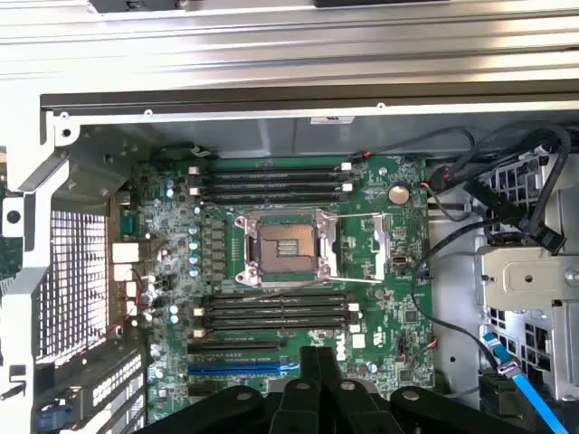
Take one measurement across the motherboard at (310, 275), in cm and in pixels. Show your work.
True size: about 27.6 cm
Edge pixels: (141, 294), (414, 264)
Apparent size = sqrt((414 - 141)^2 + (294 - 264)^2) = 275 px
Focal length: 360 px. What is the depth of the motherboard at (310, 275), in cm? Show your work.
Distance from the camera = focal length * true size / apparent size = 360 * 27.6 / 275 = 36.1 cm
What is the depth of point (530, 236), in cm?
28.3
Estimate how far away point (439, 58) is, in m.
0.37
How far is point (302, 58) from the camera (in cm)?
37.7
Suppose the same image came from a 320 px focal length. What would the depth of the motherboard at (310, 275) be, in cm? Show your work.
Distance from the camera = focal length * true size / apparent size = 320 * 27.6 / 275 = 32.1 cm
